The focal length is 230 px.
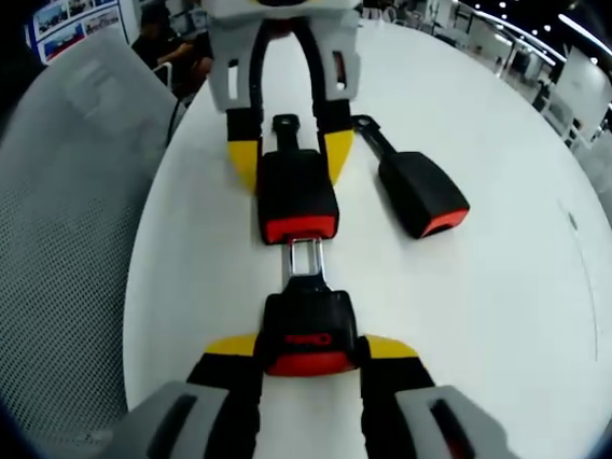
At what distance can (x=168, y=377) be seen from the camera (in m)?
0.105

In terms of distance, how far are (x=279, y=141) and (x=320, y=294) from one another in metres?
0.144

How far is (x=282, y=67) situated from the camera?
1.071 ft

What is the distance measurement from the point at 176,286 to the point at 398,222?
17.0cm

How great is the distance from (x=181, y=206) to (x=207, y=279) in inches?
2.86

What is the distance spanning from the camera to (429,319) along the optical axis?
5.06 inches

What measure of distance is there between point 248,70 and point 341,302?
0.146m

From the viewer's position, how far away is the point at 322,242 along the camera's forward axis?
0.156m

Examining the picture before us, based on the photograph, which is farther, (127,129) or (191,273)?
(127,129)

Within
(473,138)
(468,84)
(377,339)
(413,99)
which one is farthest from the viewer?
(468,84)

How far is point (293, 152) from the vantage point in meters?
0.167

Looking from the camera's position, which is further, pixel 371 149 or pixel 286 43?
pixel 286 43

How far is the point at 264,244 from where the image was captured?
6.06 inches

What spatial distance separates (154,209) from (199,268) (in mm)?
80

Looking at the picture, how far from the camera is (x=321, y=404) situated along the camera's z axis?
103mm

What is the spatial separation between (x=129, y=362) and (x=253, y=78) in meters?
0.213

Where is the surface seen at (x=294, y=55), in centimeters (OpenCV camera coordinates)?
(-2.1, -35.8, 36.9)

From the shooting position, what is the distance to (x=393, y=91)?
289mm

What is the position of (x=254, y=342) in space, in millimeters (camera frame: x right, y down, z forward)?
(-23, 50, 91)

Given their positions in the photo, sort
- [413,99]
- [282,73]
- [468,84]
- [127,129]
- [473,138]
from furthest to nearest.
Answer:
1. [468,84]
2. [282,73]
3. [413,99]
4. [473,138]
5. [127,129]

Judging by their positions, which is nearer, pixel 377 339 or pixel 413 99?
pixel 377 339

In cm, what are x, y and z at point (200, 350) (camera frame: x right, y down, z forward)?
(-6.5, 7.5, 11.7)

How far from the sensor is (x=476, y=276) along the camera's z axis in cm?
14.3
